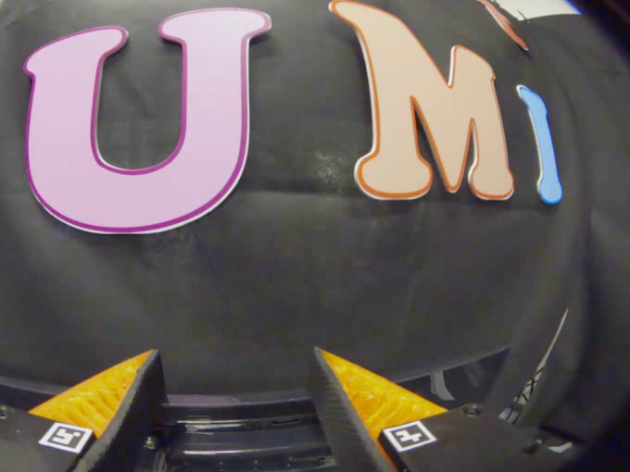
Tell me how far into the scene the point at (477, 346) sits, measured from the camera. 40.9cm
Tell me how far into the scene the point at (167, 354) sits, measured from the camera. 28.1cm
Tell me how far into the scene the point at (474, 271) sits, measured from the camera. 38.3cm
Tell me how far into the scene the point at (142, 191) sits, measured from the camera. 26.0cm
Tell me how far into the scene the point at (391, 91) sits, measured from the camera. 31.5cm
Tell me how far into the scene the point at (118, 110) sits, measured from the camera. 24.5cm
